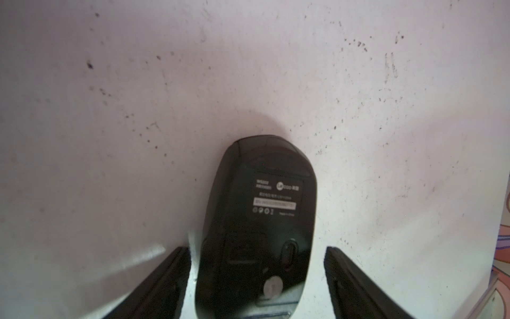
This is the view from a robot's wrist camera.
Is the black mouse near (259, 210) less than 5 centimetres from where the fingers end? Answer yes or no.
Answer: Yes
